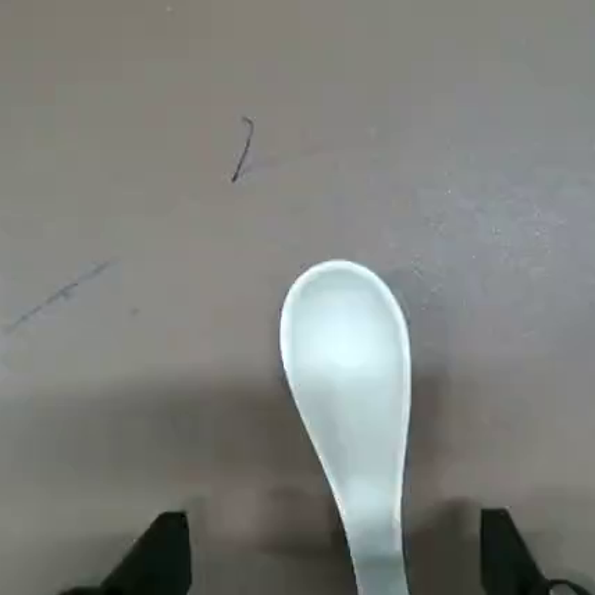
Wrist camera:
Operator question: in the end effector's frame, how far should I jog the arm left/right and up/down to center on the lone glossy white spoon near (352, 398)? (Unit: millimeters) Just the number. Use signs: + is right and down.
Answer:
(4, -34)
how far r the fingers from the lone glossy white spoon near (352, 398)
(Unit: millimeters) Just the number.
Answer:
35
